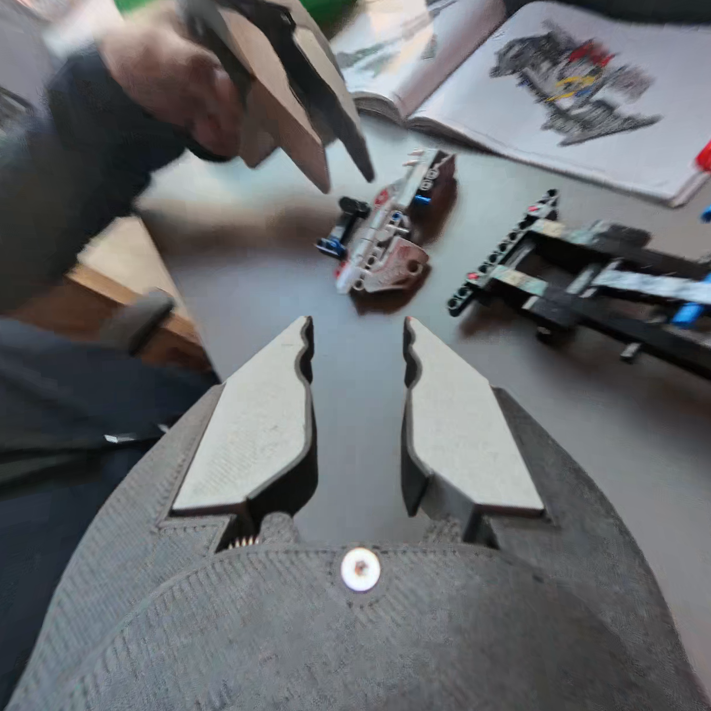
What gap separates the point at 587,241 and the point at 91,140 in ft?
1.196

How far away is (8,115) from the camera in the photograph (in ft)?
6.881

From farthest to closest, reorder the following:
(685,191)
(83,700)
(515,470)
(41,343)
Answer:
(41,343) → (685,191) → (515,470) → (83,700)

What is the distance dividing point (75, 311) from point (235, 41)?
1.037 metres

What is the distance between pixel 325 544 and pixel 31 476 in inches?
7.58

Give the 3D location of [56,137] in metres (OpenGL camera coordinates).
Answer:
(-0.241, 0.177, -0.260)

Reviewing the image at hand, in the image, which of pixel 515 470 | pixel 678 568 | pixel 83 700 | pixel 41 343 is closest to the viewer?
pixel 83 700

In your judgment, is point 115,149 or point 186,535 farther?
point 115,149

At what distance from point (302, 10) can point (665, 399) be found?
0.311 m

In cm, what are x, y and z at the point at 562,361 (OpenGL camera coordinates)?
(9.7, -0.3, -14.8)

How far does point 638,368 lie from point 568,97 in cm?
19.0

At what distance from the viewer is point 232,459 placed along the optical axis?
2.85 inches

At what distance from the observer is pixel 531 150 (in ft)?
0.656

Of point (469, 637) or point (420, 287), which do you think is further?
point (420, 287)

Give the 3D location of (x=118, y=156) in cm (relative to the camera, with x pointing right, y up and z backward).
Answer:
(-20.6, 17.3, -27.9)

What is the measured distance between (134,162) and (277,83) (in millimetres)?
193

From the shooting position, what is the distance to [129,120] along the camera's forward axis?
24.8 centimetres

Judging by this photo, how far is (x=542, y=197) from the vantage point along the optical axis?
0.168 m

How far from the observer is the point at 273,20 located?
198 millimetres

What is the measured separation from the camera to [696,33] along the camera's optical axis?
0.619ft

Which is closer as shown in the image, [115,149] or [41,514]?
[41,514]

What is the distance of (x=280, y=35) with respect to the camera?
0.676 feet

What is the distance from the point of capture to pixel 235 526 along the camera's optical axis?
62mm
